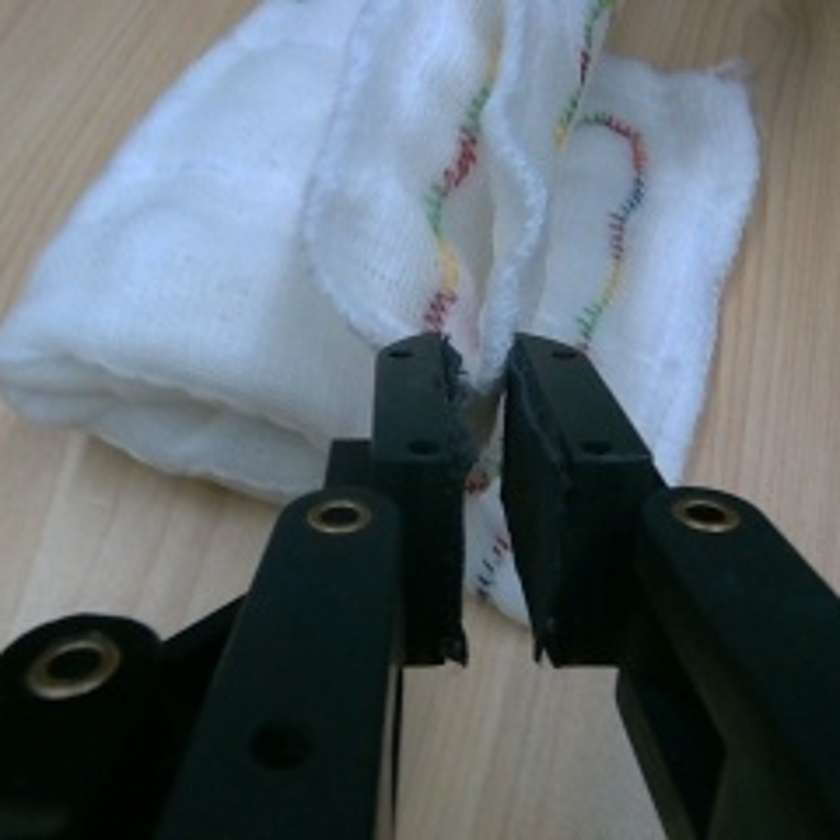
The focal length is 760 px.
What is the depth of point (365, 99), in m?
0.118
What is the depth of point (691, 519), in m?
0.075
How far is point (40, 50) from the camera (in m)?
0.223
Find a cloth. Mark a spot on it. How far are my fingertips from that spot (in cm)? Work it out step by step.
Where the fingertips would meet: at (491, 434), depth ≈ 11.2 cm
Cloth: at (404, 169), depth ≈ 11.7 cm
Forward = object depth − fingertip depth = 11.7 − 11.2 = 0.5 cm
Right of the fingertips ≈ -1.3 cm
Down from the fingertips ≈ -4.1 cm
Straight-line distance = √(forward² + right² + down²) = √(0.5² + (-1.3)² + (-4.1)²) = 4.3 cm
